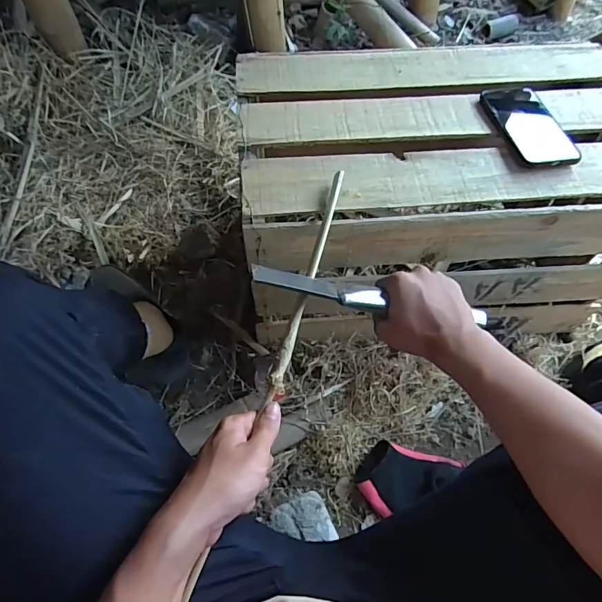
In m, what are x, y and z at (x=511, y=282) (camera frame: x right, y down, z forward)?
(0.319, -0.029, 0.651)

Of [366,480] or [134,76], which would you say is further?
[134,76]

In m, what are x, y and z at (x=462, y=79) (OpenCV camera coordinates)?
(0.245, -0.336, 0.654)

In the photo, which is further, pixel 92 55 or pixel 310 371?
pixel 92 55

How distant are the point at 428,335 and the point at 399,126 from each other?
31.9cm

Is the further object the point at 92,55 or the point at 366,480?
the point at 92,55

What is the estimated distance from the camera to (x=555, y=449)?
31.9 cm

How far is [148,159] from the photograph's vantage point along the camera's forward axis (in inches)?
40.11

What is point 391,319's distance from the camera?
0.45m

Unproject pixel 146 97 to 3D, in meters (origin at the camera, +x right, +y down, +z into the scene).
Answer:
(-0.395, -0.518, 1.099)

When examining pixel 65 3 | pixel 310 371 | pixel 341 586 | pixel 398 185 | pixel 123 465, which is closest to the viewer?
pixel 123 465

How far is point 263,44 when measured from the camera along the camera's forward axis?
1.20 metres

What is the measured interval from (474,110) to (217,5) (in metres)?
1.22

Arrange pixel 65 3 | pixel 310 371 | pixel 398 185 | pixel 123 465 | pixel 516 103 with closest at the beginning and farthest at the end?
pixel 123 465
pixel 398 185
pixel 516 103
pixel 310 371
pixel 65 3

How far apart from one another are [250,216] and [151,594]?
1.228 feet

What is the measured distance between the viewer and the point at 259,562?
0.40 meters

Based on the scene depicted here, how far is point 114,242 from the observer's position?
0.91 metres

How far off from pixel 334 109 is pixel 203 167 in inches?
19.84

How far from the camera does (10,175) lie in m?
0.96

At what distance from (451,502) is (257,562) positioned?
191 mm

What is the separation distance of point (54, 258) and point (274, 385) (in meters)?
0.67

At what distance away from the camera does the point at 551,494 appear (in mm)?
319

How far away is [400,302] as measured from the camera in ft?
1.45
